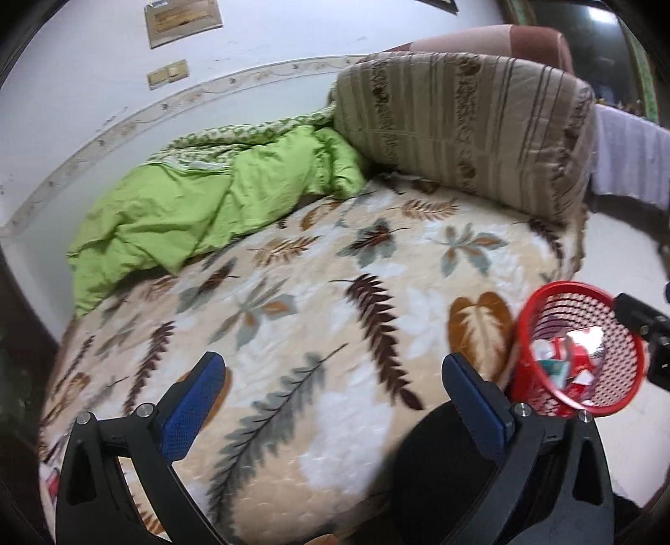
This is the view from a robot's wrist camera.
Prompt: What's the camera depth reading for the spot at pixel (491,152)? Roughly is fine.
Response: About 43 centimeters.

Prompt: At which pixel can you see a leaf-patterned blanket, and how far away, in cm?
Response: (293,294), 42 centimeters

Prompt: What's the depth to the spot at pixel (530,172)? Roughly is fine.
Response: About 36 centimeters.

